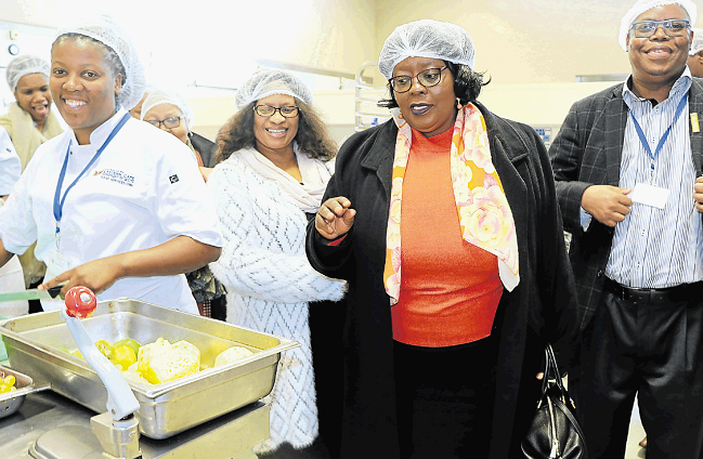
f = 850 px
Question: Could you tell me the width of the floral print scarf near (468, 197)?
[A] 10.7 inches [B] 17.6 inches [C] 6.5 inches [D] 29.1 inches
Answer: A

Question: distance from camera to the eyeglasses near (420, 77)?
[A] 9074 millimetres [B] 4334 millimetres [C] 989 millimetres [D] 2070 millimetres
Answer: D

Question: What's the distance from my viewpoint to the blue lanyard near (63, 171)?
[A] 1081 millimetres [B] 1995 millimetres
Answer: B

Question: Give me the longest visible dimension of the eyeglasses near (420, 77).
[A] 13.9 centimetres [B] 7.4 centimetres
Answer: A

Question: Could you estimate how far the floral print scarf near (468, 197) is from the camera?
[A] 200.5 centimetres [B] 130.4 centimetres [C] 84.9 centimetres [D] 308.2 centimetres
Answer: A

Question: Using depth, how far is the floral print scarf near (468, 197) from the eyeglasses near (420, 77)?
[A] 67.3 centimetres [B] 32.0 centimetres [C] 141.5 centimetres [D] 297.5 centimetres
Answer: B

